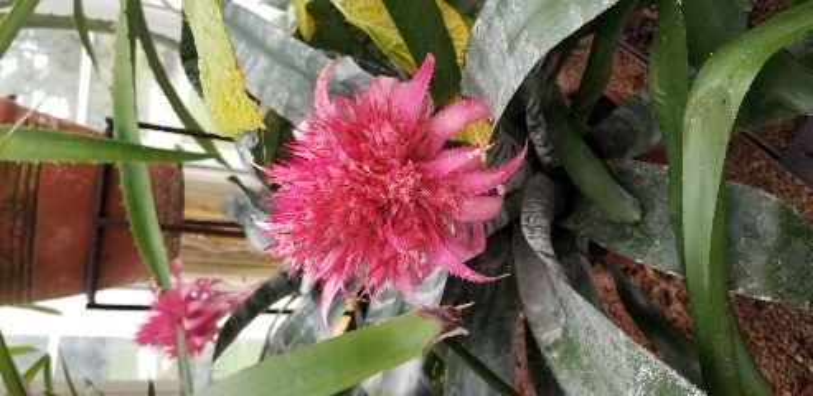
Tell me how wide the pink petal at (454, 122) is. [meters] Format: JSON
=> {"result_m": 0.014}
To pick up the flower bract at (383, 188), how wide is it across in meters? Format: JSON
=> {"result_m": 0.128}
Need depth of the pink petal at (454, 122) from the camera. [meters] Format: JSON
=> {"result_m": 0.611}
